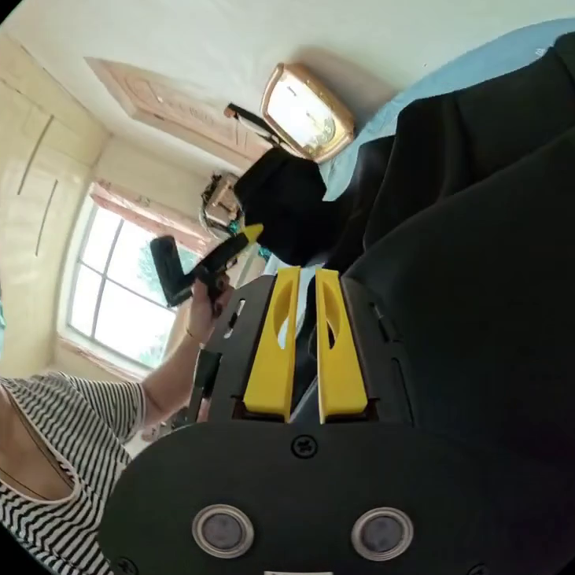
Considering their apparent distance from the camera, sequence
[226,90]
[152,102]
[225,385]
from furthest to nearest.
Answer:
[152,102], [226,90], [225,385]

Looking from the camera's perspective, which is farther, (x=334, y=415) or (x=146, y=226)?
(x=146, y=226)

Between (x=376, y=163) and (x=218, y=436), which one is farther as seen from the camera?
(x=376, y=163)

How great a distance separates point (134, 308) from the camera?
3074 mm

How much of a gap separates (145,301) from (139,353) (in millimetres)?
983

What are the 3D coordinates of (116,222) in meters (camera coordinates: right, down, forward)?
(-2.627, -0.936, 2.683)

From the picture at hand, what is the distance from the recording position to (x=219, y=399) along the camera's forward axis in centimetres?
6.2

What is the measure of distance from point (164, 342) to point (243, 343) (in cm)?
391.6

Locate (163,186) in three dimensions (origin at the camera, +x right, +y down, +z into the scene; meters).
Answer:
(-1.699, -1.326, 2.513)

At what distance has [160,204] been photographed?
257.1cm

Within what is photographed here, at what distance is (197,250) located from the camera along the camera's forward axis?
2.828 meters

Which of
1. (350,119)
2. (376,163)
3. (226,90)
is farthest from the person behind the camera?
(226,90)

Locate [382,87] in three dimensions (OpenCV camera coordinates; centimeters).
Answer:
(25.3, -55.1, 41.2)

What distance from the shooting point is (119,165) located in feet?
7.505

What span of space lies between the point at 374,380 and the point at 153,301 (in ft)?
12.151

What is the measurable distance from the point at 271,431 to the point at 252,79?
101.3 centimetres

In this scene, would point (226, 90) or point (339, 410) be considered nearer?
point (339, 410)

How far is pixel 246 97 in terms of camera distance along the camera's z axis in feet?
2.454

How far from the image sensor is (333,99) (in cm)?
50.1

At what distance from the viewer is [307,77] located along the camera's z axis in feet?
1.511

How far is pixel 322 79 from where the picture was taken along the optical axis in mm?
480

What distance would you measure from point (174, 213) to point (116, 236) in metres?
1.137

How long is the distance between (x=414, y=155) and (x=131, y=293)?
384.1 cm
